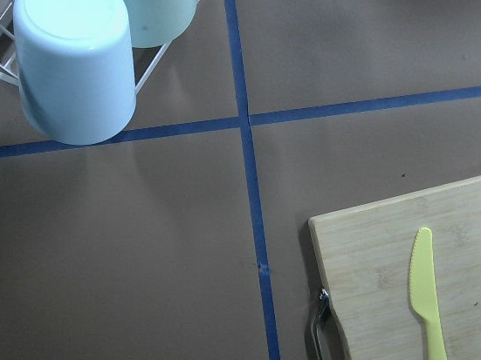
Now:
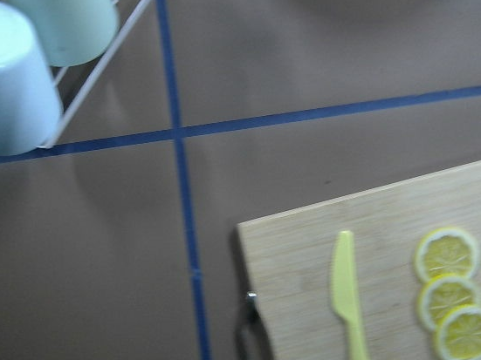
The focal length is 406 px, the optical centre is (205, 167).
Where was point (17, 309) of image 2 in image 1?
[76, 305]
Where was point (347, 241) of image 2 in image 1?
[426, 238]
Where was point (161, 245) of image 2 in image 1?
[228, 239]
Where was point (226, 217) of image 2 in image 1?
[296, 211]
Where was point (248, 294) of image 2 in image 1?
[323, 292]
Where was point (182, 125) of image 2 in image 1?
[249, 112]
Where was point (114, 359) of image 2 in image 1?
[178, 358]
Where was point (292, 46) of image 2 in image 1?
[368, 28]
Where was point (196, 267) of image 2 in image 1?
[264, 262]
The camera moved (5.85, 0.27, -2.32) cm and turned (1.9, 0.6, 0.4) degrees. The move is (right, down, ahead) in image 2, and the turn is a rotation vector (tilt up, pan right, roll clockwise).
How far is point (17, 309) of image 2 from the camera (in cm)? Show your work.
In image 1: (76, 305)
Lens distortion: small
Without the rotation = (76, 305) rotated by (-1.9, -0.6, -0.4) degrees = (71, 322)
Shift in x = 71 - 17 = 54 px
Pixels from centre = 71 - 205 = -134 px
Depth = (focal length * move right - pixels from centre * move ahead) / shift = (406 * 5.85 - (-134) * (-2.32)) / 54 = (2375.1 - 310.88) / 54 = 2064.22 / 54 = 38.2 cm
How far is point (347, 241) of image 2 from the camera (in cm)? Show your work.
In image 1: (426, 238)
Lens distortion: small
Without the rotation = (426, 238) rotated by (-1.9, -0.6, -0.4) degrees = (422, 250)
Shift in x = 422 - 347 = 75 px
Pixels from centre = 422 - 205 = 217 px
Depth = (focal length * move right - pixels from centre * move ahead) / shift = (406 * 5.85 - 217 * (-2.32)) / 75 = (2375.1 - (-503.44)) / 75 = 2878.54 / 75 = 38.4 cm
